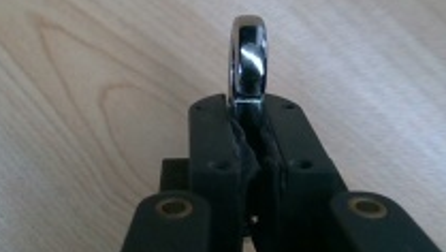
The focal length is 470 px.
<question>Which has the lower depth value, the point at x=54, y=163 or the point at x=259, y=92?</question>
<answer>When the point at x=54, y=163 and the point at x=259, y=92 are compared by distance to the camera, the closer is the point at x=259, y=92.</answer>
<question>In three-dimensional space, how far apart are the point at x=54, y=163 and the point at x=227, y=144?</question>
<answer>The straight-line distance between the point at x=54, y=163 and the point at x=227, y=144 is 7.1cm.</answer>
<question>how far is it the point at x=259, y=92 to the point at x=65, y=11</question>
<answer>The Euclidean distance from the point at x=259, y=92 to the point at x=65, y=11 measures 7.6cm.</answer>
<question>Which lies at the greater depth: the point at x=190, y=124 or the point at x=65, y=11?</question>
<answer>Between the point at x=190, y=124 and the point at x=65, y=11, the more distant from the lens is the point at x=65, y=11.</answer>
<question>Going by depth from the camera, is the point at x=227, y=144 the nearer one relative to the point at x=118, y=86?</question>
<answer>yes</answer>
